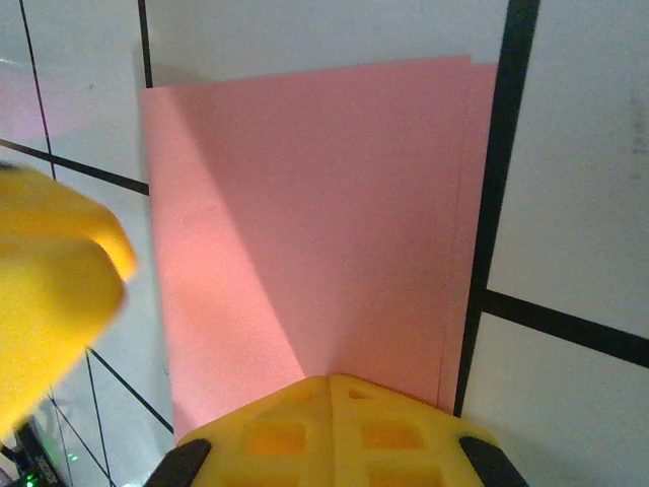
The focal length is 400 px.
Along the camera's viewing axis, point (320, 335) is 0.082 m out.
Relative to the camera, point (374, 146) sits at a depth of 0.062 m.
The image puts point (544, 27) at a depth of 0.045 m.
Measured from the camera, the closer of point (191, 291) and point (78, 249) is point (78, 249).
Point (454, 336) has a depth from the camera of 0.061 m.
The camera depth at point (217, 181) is 0.090 m.
